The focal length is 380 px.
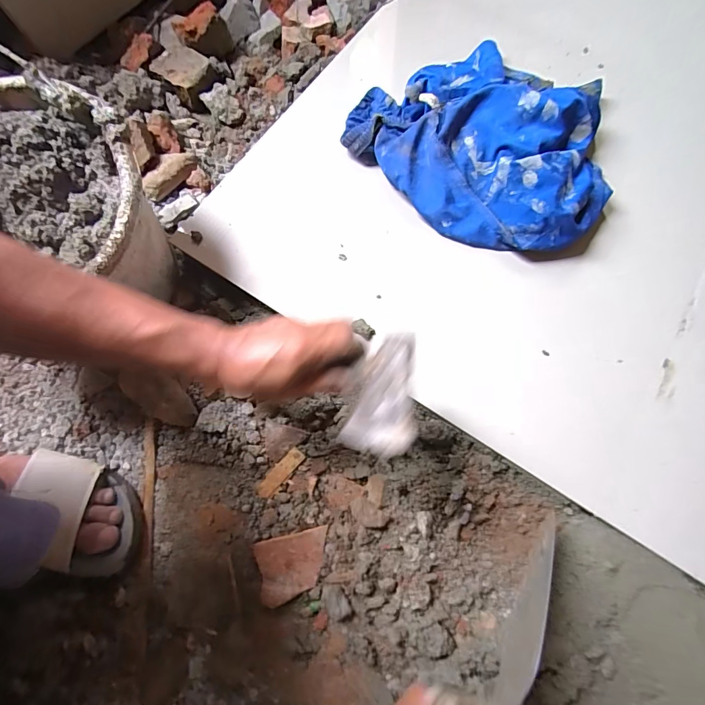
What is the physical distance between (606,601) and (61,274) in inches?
22.04

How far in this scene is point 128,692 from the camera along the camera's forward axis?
39.9cm

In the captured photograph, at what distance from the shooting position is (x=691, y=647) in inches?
14.34

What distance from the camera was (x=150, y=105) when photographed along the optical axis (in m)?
0.603

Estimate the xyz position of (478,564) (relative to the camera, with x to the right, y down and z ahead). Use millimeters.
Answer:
(137, 231, 410)

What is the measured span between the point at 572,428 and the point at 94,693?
1.935ft

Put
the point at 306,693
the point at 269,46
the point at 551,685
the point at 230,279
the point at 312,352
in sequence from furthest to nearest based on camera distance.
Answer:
the point at 269,46
the point at 230,279
the point at 306,693
the point at 551,685
the point at 312,352

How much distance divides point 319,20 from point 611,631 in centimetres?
95.7

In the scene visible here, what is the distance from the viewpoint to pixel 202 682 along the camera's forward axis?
0.394 metres

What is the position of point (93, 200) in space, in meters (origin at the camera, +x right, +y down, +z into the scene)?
(-0.263, -0.154, 0.381)

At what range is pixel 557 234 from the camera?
17.73 inches

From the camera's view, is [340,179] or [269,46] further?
[269,46]

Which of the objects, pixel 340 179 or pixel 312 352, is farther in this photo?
pixel 340 179

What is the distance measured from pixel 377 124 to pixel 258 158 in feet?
0.572

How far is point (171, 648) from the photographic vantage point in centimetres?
40.0

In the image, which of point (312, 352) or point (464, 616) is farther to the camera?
point (464, 616)

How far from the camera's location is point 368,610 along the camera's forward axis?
1.313 feet

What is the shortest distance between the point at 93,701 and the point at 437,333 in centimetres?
54.7

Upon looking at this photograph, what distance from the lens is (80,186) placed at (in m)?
0.396

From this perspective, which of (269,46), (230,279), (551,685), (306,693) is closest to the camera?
(551,685)

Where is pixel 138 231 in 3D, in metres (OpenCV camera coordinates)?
(-0.223, -0.126, 0.392)

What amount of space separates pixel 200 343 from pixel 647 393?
0.480m

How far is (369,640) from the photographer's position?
39.4 centimetres
